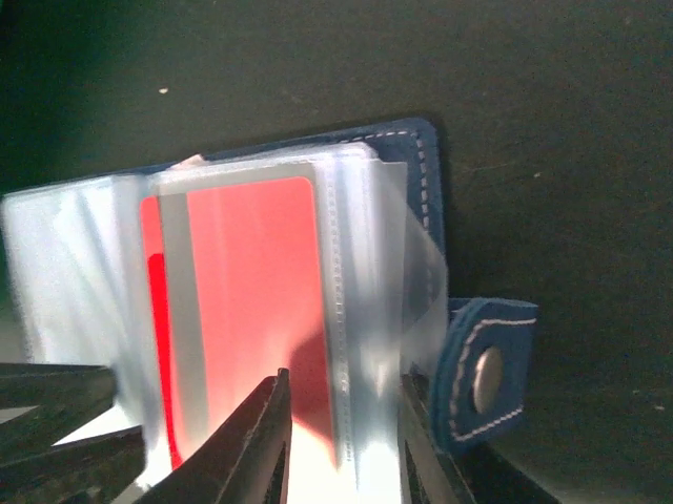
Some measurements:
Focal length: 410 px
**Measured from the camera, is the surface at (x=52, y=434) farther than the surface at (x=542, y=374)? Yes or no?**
Yes.

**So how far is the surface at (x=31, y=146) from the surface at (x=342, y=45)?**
About 12.4 centimetres.

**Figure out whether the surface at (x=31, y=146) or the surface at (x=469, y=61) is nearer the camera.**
The surface at (x=469, y=61).

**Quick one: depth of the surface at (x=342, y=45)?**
About 9.8 centimetres.

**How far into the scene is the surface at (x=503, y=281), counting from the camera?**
About 9.0 centimetres.

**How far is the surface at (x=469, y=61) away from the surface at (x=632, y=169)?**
About 3.9 centimetres.

